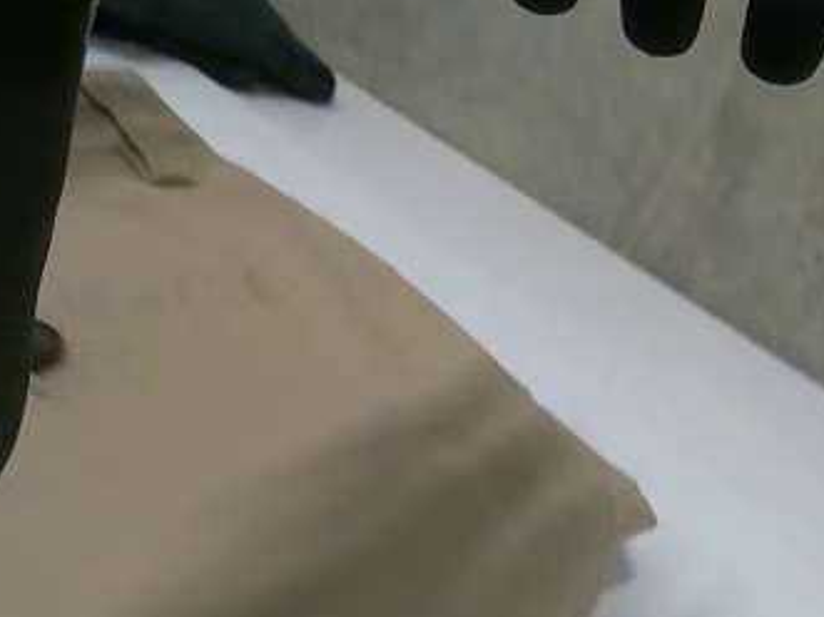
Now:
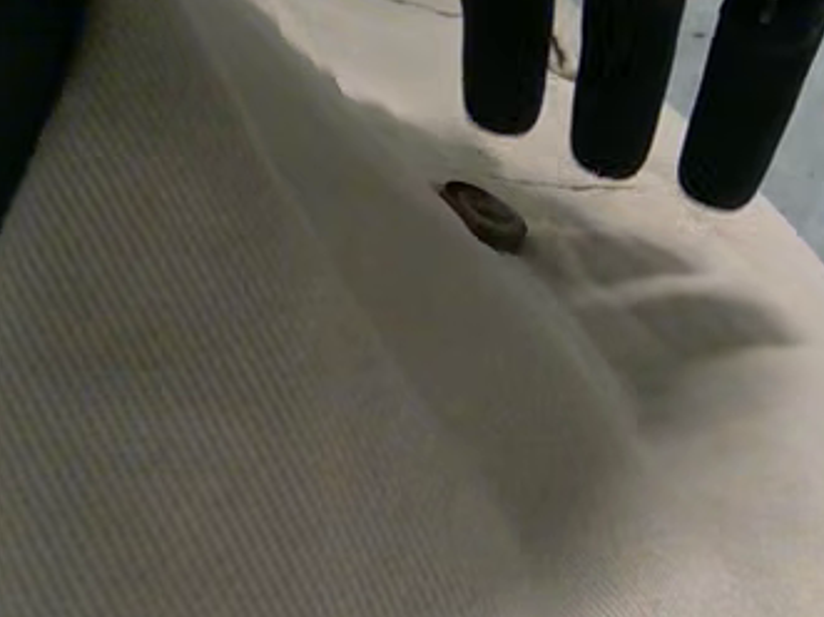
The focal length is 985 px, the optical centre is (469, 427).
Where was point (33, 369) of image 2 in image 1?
out of view
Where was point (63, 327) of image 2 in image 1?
out of view
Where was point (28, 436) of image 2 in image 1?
out of view
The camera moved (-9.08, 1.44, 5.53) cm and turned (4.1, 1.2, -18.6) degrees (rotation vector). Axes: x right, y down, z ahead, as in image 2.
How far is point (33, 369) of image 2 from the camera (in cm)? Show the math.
Same point in image 1: out of view, so can't triangulate
Estimated depth: about 7.1 cm
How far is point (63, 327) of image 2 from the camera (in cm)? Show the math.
Same point in image 1: out of view, so can't triangulate
Estimated depth: about 7.2 cm
